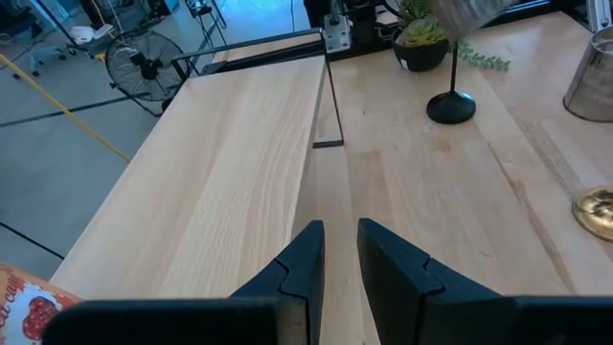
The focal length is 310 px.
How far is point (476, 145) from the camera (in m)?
0.42
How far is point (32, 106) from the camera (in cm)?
331.7
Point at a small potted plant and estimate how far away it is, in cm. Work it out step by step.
Location: (420, 42)
Opposite edges: (409, 23), (431, 67)
Apparent span = √((431 − 409)² + (67 − 23)²) = 49 px
Physical span ≈ 8.5 cm
Depth = focal length × physical span / apparent span = 310 × 8.5 / 49 = 53.8 cm
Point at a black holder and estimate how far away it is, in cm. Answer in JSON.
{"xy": [452, 106], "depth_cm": 45.9}
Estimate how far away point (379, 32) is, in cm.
63.3
